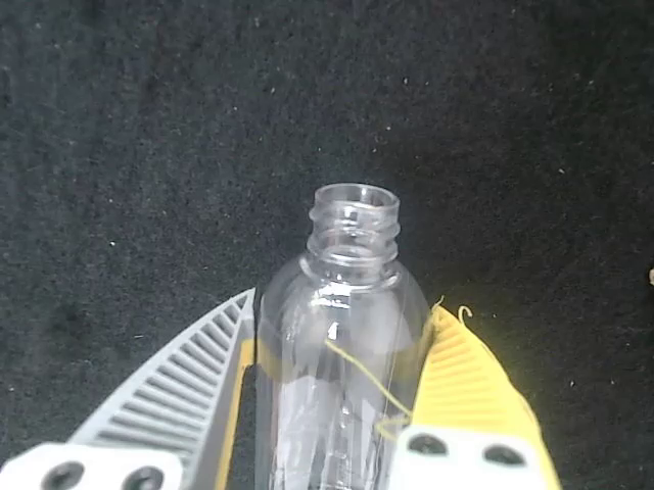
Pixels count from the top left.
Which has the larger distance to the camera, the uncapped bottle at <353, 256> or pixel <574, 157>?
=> pixel <574, 157>
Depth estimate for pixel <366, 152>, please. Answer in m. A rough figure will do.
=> roughly 0.13 m
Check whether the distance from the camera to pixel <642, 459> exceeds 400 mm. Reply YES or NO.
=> NO
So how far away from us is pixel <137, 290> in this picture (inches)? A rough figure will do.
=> roughly 5 in
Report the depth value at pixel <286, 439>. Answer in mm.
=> roughly 107 mm
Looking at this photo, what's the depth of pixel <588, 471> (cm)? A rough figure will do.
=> roughly 16 cm
